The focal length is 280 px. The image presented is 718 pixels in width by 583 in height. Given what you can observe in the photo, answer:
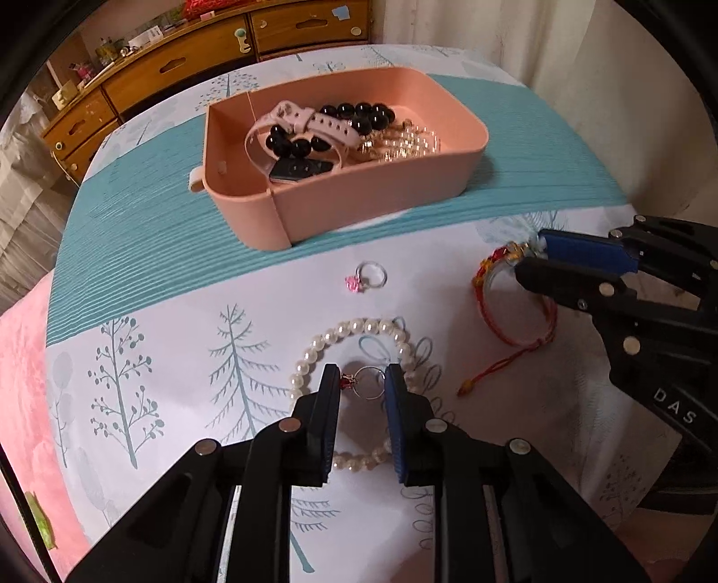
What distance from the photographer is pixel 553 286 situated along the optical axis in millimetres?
100

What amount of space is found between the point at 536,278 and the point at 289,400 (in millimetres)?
135

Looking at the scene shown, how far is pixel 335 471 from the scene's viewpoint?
4.77 inches

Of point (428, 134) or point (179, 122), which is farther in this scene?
point (179, 122)

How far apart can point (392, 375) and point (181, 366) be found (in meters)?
0.121

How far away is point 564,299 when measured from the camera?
0.095 m

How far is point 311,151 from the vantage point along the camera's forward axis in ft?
0.586

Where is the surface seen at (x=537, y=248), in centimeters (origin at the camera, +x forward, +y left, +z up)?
(12.2, -9.5, 3.0)

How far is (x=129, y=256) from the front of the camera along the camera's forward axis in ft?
0.535

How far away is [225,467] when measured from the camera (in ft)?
0.197

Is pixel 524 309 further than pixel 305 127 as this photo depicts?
Yes

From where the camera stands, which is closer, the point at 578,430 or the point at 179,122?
the point at 578,430

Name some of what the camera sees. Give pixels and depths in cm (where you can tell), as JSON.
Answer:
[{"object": "pearl bracelet", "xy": [355, 326]}, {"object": "pink tray", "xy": [359, 211], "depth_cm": 15.6}, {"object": "red stone", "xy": [346, 381]}, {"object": "teal runner", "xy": [135, 251], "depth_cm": 16.4}, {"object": "pink stone", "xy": [354, 283], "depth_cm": 15.0}]

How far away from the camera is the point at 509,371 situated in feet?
0.450

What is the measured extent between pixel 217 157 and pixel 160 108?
0.283 m

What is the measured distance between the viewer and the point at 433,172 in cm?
14.2

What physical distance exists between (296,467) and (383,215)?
149 millimetres

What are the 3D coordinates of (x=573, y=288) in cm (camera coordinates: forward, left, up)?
(9.1, -9.2, 0.7)
